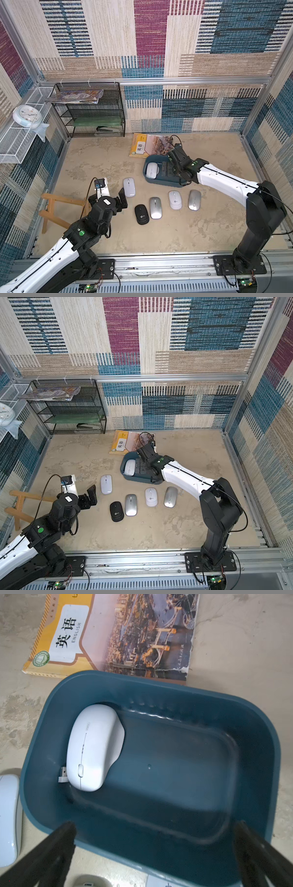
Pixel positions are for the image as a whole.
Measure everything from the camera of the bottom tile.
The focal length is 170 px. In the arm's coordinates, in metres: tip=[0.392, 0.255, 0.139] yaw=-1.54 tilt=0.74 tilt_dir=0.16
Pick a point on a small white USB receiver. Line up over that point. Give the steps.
Small white USB receiver: pixel (62, 774)
Going straight down, the gripper lands at: (166, 807)
Offset right in the image ≈ -0.137 m
Offset up in the image ≈ 0.039 m
Image right, in the arm's axes = (cos(yaw), sin(yaw)) = (cos(-1.54), sin(-1.54)) = (0.031, -1.000)
Image up, in the arm's axes = (-sin(yaw), cos(yaw)) = (1.000, 0.031)
Move = offset right × image right + offset up × image up = -0.137 × (0.031, -1.000) + 0.039 × (1.000, 0.031) = (0.035, 0.138) m
Goal = tip + move = (0.392, 0.255) + (0.035, 0.138) = (0.427, 0.393) m
Distance to move = √(0.035² + 0.138²) = 0.142 m
Lined up before moving (within 0.02 m)? 0.142 ≥ 0.02, so no
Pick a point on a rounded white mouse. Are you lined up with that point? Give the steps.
Rounded white mouse: pixel (95, 746)
Going straight down, the gripper lands at: (166, 807)
Offset right in the image ≈ -0.088 m
Offset up in the image ≈ 0.071 m
Image right, in the arm's axes = (cos(yaw), sin(yaw)) = (cos(-1.54), sin(-1.54)) = (0.031, -1.000)
Image up, in the arm's axes = (-sin(yaw), cos(yaw)) = (1.000, 0.031)
Move = offset right × image right + offset up × image up = -0.088 × (0.031, -1.000) + 0.071 × (1.000, 0.031) = (0.068, 0.090) m
Goal = tip + move = (0.392, 0.255) + (0.068, 0.090) = (0.460, 0.345) m
Distance to move = √(0.068² + 0.090²) = 0.113 m
Lined up (within 0.02 m)? 0.113 ≥ 0.02, so no
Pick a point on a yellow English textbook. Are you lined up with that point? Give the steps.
Yellow English textbook: pixel (112, 634)
Going straight down, the gripper lands at: (166, 807)
Offset right in the image ≈ -0.079 m
Offset up in the image ≈ 0.240 m
Image right, in the arm's axes = (cos(yaw), sin(yaw)) = (cos(-1.54), sin(-1.54)) = (0.031, -1.000)
Image up, in the arm's axes = (-sin(yaw), cos(yaw)) = (1.000, 0.031)
Move = offset right × image right + offset up × image up = -0.079 × (0.031, -1.000) + 0.240 × (1.000, 0.031) = (0.238, 0.086) m
Goal = tip + move = (0.392, 0.255) + (0.238, 0.086) = (0.630, 0.341) m
Distance to move = √(0.238² + 0.086²) = 0.253 m
Lined up (within 0.02 m)? 0.253 ≥ 0.02, so no
